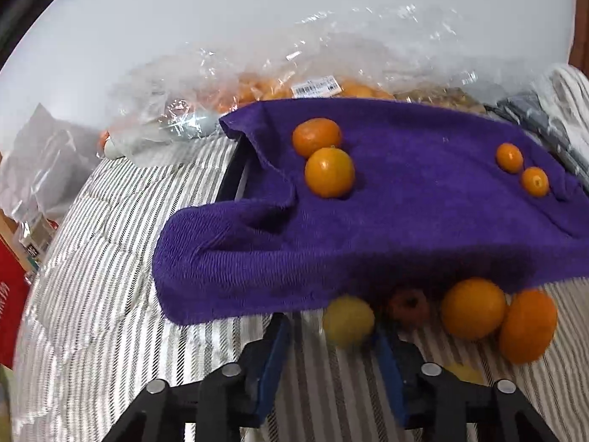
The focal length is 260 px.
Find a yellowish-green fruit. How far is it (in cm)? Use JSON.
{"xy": [350, 316], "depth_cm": 10.7}
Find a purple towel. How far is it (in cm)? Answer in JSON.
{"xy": [432, 215], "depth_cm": 17.0}
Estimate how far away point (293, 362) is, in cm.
11.4
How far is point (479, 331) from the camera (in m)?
0.10
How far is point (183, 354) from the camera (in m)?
0.11
